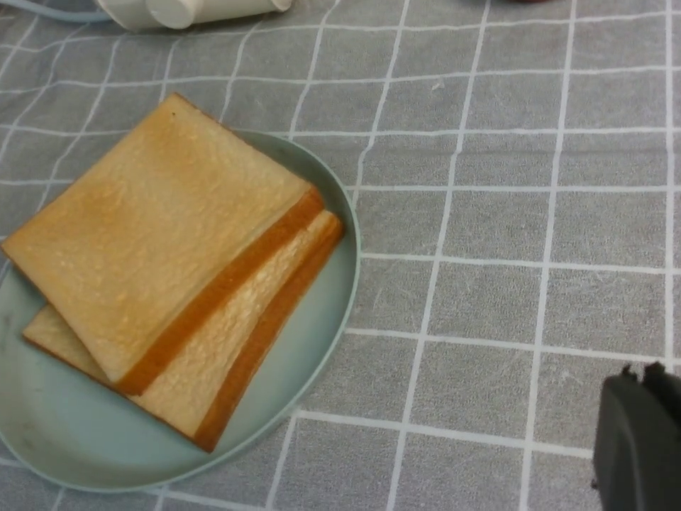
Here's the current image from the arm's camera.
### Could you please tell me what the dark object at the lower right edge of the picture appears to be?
Part of the gripper

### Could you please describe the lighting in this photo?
Soft, fairly dim lighting

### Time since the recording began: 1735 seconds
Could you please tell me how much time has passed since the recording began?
1735 seconds have passed since the recording began.

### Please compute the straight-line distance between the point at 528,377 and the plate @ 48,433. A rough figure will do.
215 millimeters

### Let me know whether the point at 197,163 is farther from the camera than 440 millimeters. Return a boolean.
false

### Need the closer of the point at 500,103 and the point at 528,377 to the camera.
the point at 528,377

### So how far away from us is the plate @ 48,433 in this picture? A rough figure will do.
302 millimeters

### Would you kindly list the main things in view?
Bread slices, plate, checked cloth, gripper tip, partly visible pale object

